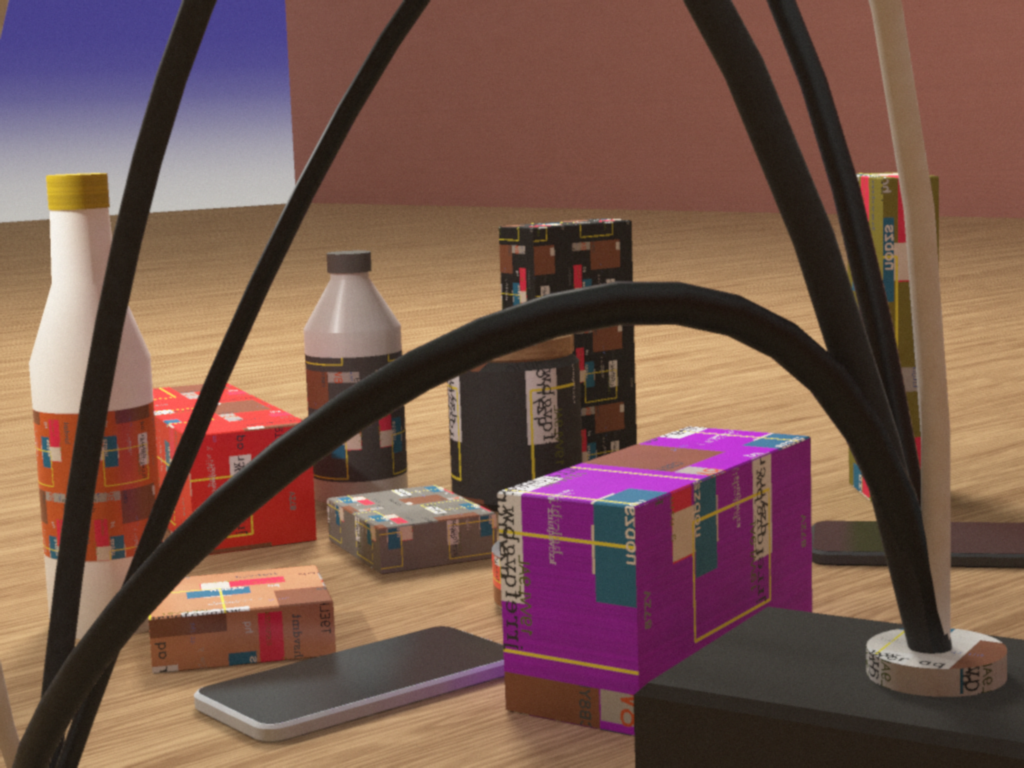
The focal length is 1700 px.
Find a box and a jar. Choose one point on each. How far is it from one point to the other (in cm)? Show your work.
Box: at (646, 565), depth ≈ 68.6 cm
Jar: at (515, 420), depth ≈ 108.6 cm
Gap in the image plane ≈ 7.2 cm
Depth gap = 108.6 - 68.6 = 40.0 cm
Distance = √(gap in the image plane² + depth gap²) = √(7.2² + 40.0²) = 40.6 cm
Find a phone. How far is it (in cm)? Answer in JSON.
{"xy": [352, 683], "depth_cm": 74.5}
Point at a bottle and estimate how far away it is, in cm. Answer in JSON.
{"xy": [62, 393], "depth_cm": 83.6}
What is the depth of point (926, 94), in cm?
400.2
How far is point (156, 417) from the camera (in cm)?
107.7
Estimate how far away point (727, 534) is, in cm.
74.4
